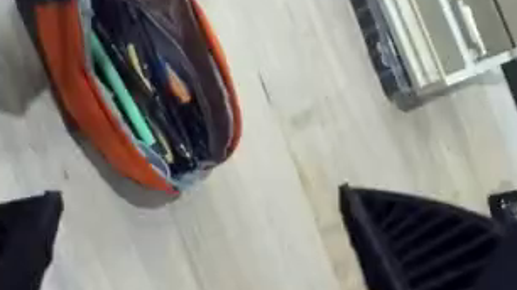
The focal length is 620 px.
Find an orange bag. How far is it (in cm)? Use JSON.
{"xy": [179, 83], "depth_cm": 53.1}
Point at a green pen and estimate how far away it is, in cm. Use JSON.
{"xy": [127, 103], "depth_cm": 50.8}
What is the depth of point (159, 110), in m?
0.518
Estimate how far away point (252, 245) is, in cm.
56.5
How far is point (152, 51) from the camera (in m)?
0.523
